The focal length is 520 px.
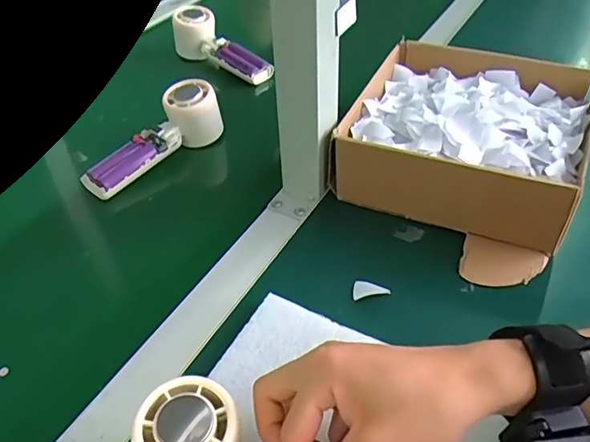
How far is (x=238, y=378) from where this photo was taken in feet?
1.147

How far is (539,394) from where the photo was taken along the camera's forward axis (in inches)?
10.58

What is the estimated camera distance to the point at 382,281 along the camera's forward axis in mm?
416

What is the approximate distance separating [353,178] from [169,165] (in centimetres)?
21.5

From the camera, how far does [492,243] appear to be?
1.446 ft

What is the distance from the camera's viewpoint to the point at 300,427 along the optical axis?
0.859 ft

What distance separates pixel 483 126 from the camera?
44.8 cm

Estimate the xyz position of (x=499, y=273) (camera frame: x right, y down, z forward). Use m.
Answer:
(0.165, 0.043, 0.418)

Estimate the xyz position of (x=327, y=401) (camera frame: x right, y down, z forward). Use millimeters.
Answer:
(16, 91, 260)

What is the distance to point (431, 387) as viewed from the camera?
0.827 feet

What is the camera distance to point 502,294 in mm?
410

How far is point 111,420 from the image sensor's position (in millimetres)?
344

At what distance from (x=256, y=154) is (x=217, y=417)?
569mm

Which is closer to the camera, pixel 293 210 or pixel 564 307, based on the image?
pixel 564 307

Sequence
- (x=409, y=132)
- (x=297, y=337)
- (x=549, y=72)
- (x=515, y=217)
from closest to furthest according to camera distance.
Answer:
(x=297, y=337)
(x=515, y=217)
(x=409, y=132)
(x=549, y=72)

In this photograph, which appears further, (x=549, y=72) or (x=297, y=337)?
(x=549, y=72)

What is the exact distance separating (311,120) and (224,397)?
24.5 centimetres

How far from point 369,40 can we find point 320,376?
40.59 inches

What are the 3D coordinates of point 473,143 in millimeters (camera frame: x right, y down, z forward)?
(151, -65, 437)

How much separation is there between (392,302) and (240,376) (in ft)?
0.433

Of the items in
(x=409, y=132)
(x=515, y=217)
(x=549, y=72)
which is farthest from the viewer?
(x=549, y=72)

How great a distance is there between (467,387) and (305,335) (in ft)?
0.467

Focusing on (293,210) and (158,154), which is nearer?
(293,210)
